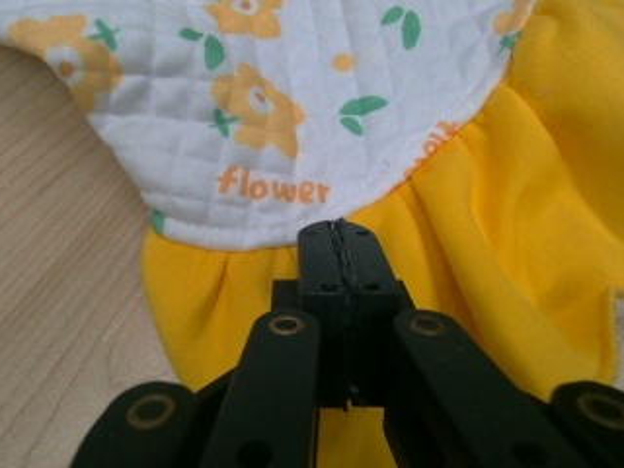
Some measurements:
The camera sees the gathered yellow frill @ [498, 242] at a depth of 11.9cm.
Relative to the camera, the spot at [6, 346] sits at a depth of 10.2cm.
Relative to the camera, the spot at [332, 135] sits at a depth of 12.6cm.
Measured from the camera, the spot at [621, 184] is 12.0cm away.
